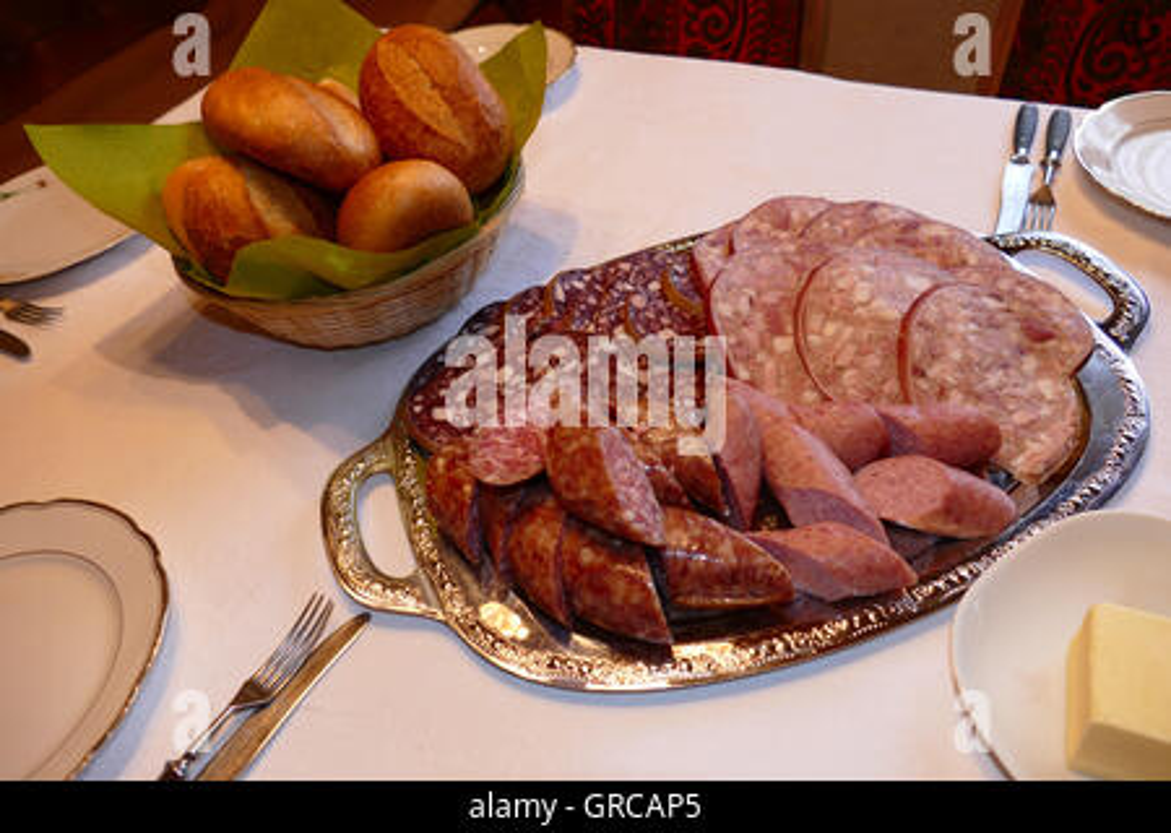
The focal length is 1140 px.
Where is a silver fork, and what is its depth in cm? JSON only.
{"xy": [261, 683], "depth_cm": 59.1}
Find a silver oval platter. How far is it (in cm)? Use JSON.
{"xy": [737, 631], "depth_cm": 59.3}
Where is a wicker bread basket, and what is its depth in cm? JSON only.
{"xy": [368, 300], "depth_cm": 68.2}
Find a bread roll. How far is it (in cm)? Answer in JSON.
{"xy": [290, 126], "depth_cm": 66.4}
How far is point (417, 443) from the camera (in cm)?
69.1
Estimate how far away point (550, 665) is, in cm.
58.8
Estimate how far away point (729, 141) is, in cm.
92.4
